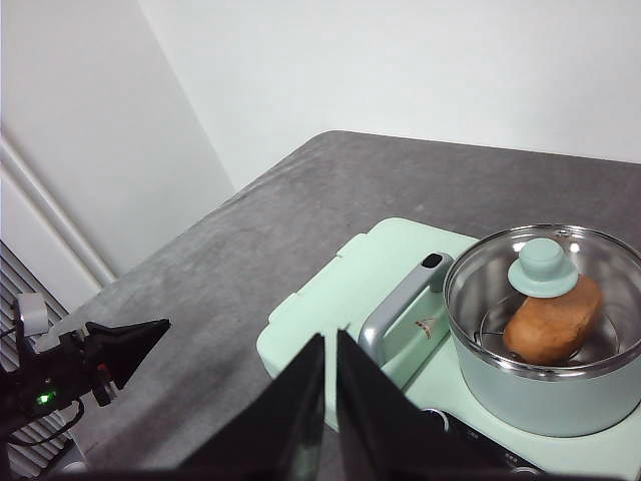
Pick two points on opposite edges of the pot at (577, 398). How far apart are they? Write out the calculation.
Real size ≈ 17.6 cm
Opposite edges: (542, 224), (542, 434)
Size in pixels = 434 - 224 = 210 px
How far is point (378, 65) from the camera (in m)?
0.927
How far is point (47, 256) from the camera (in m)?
1.433
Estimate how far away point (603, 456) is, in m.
0.339
